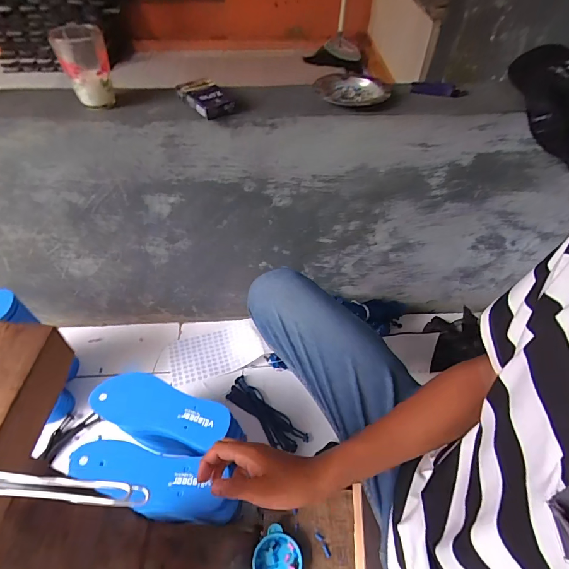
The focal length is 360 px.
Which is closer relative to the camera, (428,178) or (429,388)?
(429,388)

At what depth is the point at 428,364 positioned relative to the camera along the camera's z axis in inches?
31.22

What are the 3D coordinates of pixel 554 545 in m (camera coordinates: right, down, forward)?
(0.147, 0.143, 0.194)

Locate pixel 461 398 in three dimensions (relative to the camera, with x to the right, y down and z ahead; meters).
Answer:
(0.200, 0.129, 0.402)

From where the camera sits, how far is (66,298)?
0.813 metres

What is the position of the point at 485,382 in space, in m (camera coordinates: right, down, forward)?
(0.226, 0.110, 0.400)

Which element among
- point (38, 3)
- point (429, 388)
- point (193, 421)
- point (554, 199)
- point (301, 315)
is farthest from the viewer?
point (38, 3)

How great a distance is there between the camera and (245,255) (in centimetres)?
74.7

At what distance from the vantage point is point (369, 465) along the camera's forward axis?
1.305 feet

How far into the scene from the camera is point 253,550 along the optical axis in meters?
0.524

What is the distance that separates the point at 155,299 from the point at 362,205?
1.680 ft

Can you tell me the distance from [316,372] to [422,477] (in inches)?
7.11

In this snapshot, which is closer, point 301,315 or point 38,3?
point 301,315

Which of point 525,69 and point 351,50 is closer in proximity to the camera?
point 525,69

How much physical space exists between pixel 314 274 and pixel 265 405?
308mm

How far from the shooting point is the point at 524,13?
836 mm

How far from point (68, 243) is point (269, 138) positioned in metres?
0.450

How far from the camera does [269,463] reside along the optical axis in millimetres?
392

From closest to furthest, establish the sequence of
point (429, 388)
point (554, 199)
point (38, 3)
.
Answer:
point (429, 388) < point (554, 199) < point (38, 3)

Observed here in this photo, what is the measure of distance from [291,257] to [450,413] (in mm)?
443

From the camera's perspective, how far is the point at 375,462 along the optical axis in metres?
0.399

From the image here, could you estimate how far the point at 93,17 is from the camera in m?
1.562

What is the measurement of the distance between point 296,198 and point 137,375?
1.381 ft
